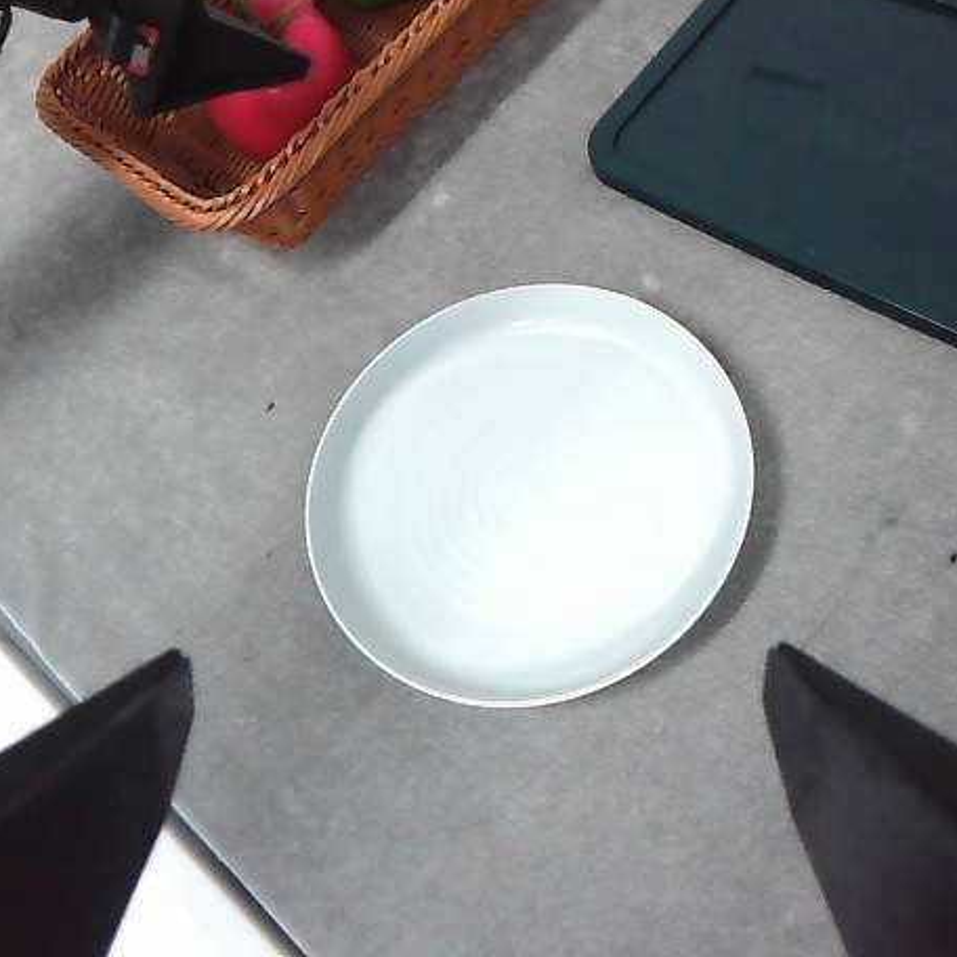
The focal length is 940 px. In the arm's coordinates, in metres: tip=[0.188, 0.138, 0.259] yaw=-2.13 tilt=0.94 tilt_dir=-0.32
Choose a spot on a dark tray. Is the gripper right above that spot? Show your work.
Dark tray: pixel (924, 158)
Spot straight below the gripper: (694, 885)
Offset right in the image ≈ 0.131 m
Offset up in the image ≈ 0.280 m
Image right, in the arm's axes = (cos(yaw), sin(yaw)) = (cos(-2.13), sin(-2.13)) = (-0.531, -0.848)
Image up, in the arm's axes = (-sin(yaw), cos(yaw)) = (0.848, -0.531)
Move = offset right · image right + offset up · image up = 0.131 · (-0.531, -0.848) + 0.280 · (0.848, -0.531) = (0.168, -0.260) m
Goal = tip + move = (0.188, 0.138) + (0.168, -0.260) = (0.356, -0.122) m
Length of the move = √(0.168² + (-0.260)²) = 0.310 m
Lined up (within 0.02 m)? 0.310 ≥ 0.02, so no
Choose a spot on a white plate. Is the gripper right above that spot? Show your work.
White plate: pixel (529, 492)
Spot straight below the gripper: (694, 885)
Offset right in the image ≈ -0.049 m
Offset up in the image ≈ 0.148 m
Image right, in the arm's axes = (cos(yaw), sin(yaw)) = (cos(-2.13), sin(-2.13)) = (-0.531, -0.848)
Image up, in the arm's axes = (-sin(yaw), cos(yaw)) = (0.848, -0.531)
Move = offset right · image right + offset up · image up = -0.049 · (-0.531, -0.848) + 0.148 · (0.848, -0.531) = (0.152, -0.037) m
Goal = tip + move = (0.188, 0.138) + (0.152, -0.037) = (0.340, 0.101) m
Length of the move = √(0.152² + (-0.037)²) = 0.156 m
Lined up (within 0.02 m)? 0.156 ≥ 0.02, so no
